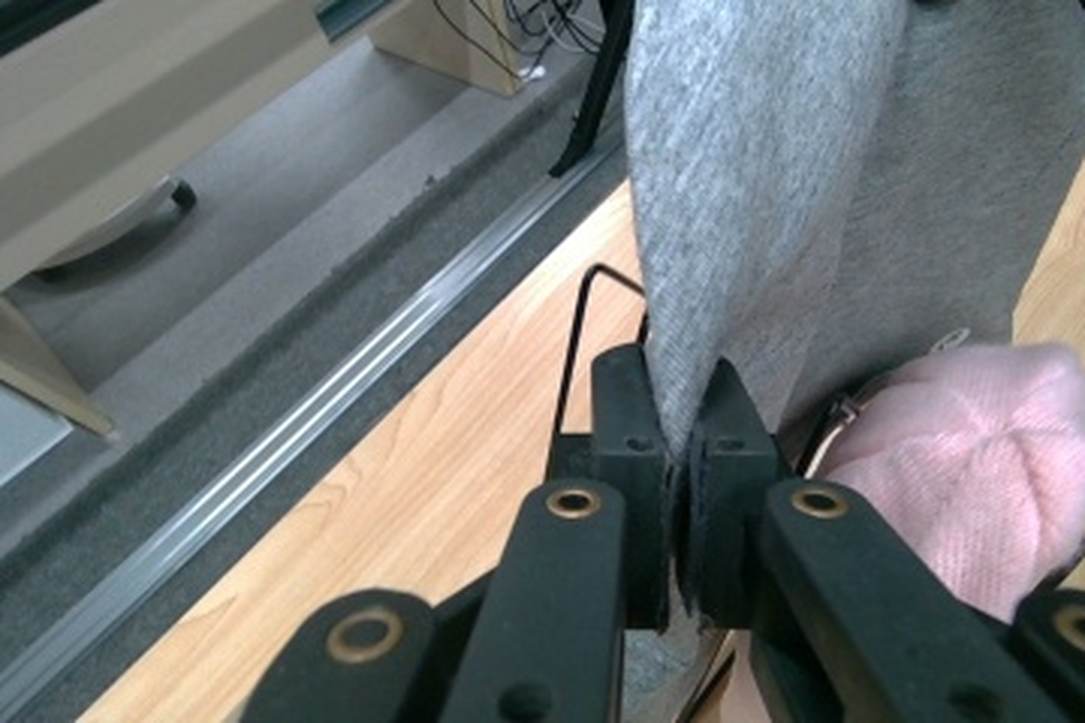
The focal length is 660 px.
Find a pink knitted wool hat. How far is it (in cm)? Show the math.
Position in the image: (965, 450)
Edge pixels: (896, 372), (1084, 532)
Span in the image = √((1084 - 896)² + (532 - 372)²) = 247 px
True span ≈ 6.1 cm
Depth = focal length × true span / span in the image = 660 × 6.1 / 247 = 16.3 cm
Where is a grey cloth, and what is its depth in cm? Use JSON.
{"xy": [860, 131], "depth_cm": 9.5}
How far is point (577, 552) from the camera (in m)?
0.06
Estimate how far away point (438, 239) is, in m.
1.37
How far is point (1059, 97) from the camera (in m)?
0.16
